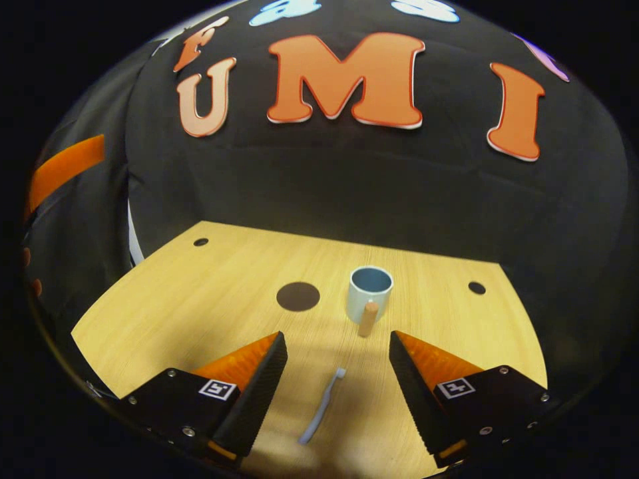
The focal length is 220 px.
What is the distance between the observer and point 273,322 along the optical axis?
0.36 meters

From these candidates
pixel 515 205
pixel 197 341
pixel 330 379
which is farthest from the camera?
pixel 515 205

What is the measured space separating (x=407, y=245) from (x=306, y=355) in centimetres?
47.3

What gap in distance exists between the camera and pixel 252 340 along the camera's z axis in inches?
12.43

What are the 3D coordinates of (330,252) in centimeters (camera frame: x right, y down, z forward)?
(3.2, 4.3, 61.7)

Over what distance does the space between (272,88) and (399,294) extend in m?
0.68

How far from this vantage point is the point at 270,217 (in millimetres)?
715

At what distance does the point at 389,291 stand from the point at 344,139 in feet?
1.33

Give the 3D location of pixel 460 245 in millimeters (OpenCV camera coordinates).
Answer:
(428, 19, 547)

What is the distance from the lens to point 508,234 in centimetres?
45.2

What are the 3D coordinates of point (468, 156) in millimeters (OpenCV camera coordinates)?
(348, -229, 379)

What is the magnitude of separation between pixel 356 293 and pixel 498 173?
0.48 metres

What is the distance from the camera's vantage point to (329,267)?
54.8 centimetres

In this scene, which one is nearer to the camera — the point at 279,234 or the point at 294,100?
the point at 294,100

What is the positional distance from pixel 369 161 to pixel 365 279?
1.053 feet

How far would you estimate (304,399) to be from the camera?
21.7 cm

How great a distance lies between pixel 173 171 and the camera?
702 millimetres

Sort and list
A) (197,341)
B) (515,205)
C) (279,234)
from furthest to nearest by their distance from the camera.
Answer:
(279,234) > (515,205) > (197,341)

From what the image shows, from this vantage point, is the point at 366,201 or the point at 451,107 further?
the point at 366,201

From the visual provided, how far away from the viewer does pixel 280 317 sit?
37.5 centimetres

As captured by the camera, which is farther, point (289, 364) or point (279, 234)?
point (279, 234)

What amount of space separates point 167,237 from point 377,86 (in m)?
0.89

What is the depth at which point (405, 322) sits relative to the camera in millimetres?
365
